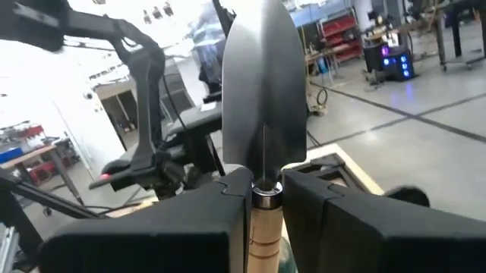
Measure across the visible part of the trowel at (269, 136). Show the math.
Real size ≈ 3.5 cm
Opposite edges: (223, 136), (305, 136)
Size in the image = 305 − 223 = 82 px
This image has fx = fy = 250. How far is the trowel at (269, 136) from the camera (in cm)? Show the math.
Distance = focal length × real size ÷ size in the image = 250 × 3.5 ÷ 82 = 10.7 cm
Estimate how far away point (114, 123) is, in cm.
443.2
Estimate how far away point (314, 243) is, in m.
0.064
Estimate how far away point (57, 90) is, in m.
3.849
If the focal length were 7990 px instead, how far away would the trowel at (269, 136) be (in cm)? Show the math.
Distance = focal length × real size ÷ size in the image = 7990 × 3.5 ÷ 82 = 341.0 cm
